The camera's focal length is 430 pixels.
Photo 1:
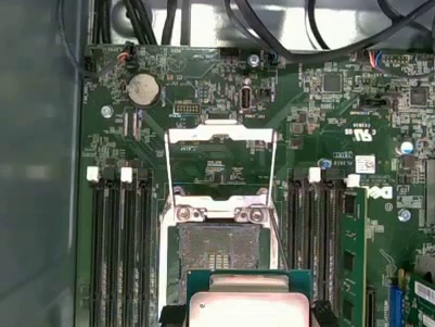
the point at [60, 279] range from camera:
25.5 centimetres
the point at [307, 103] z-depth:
28.0 centimetres
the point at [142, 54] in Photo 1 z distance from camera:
27.9 centimetres
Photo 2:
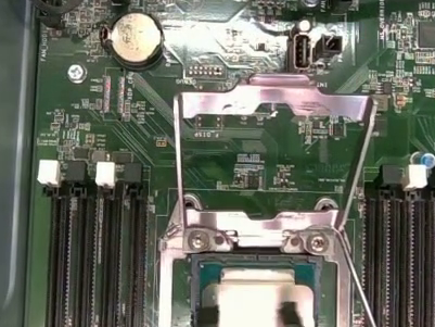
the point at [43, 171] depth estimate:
15.4 centimetres
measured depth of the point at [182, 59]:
17.5 centimetres
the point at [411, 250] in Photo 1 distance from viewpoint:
28.0 centimetres
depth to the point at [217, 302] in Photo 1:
15.1 centimetres
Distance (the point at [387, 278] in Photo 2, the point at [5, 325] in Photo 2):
14.6 centimetres
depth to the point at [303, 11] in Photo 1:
29.5 centimetres
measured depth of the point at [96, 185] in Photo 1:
26.9 centimetres
